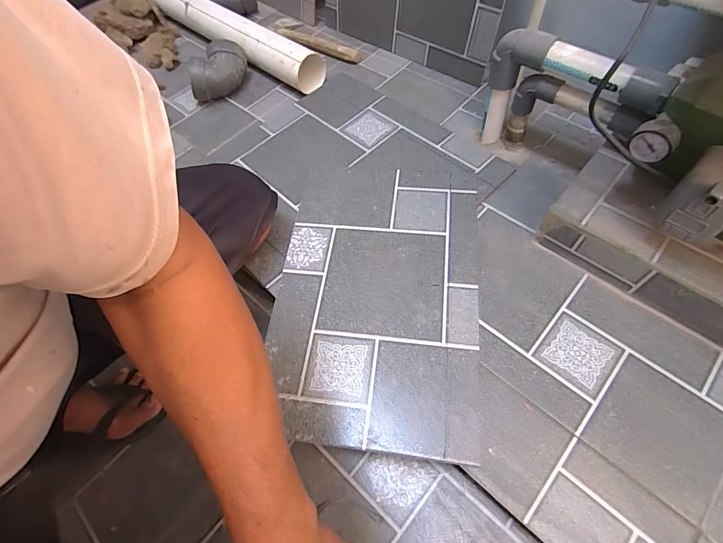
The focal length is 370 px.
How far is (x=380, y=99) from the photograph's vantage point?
0.846 meters

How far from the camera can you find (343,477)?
0.553 meters

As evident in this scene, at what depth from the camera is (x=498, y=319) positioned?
58.0 centimetres

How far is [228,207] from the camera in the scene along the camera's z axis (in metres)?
0.534

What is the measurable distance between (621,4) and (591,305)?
54.7 centimetres

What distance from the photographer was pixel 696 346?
21.01 inches

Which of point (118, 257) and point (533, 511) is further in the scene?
point (533, 511)

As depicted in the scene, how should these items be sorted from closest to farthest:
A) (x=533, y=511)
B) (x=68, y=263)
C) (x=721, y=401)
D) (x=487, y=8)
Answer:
(x=68, y=263) < (x=533, y=511) < (x=721, y=401) < (x=487, y=8)

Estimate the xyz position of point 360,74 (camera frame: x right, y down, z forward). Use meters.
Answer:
(-0.002, -0.490, 0.924)

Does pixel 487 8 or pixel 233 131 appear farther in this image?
pixel 233 131

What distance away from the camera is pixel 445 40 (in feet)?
2.795

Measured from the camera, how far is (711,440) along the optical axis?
479 millimetres

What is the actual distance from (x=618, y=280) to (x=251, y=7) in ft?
3.952

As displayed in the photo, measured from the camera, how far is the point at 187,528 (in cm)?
54.4

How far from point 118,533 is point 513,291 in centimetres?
70.3

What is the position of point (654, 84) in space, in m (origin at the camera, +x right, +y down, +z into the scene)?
(0.409, -0.262, 0.520)

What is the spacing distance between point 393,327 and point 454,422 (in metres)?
0.155

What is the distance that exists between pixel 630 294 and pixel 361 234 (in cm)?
43.6

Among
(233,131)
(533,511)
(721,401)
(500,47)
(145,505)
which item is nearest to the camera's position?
(533,511)

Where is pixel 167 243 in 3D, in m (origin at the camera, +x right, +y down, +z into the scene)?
(-0.118, -0.017, 0.226)

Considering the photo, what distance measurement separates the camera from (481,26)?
0.781m

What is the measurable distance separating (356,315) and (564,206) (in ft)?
1.187

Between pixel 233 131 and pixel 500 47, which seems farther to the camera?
pixel 233 131
